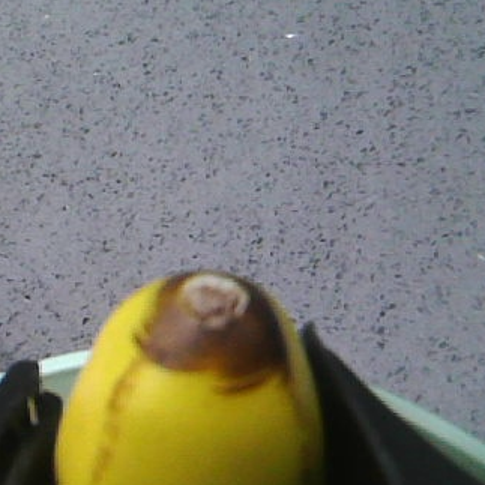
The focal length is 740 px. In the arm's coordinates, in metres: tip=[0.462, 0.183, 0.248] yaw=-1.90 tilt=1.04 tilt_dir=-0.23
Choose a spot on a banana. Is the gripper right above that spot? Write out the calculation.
Banana: at (189, 449)
Spot straight below the gripper: (179, 414)
Gap right in the image: about 0.005 m
Gap up in the image: about -0.014 m
Image right, in the arm's axes = (cos(yaw), sin(yaw)) = (cos(-1.90), sin(-1.90)) = (-0.323, -0.946)
Image up, in the arm's axes = (-sin(yaw), cos(yaw)) = (0.946, -0.323)
Move = gap right * image right + gap up * image up = 0.005 * (-0.323, -0.946) + (-0.014) * (0.946, -0.323) = (-0.015, 0.000) m
Target = tip + move = (0.462, 0.183) + (-0.015, 0.000) = (0.447, 0.183) m
Distance to move = sqrt((-0.015)^2 + 0.000^2) = 0.015 m
Lined up (within 0.02 m)? 0.015 < 0.02, so yes
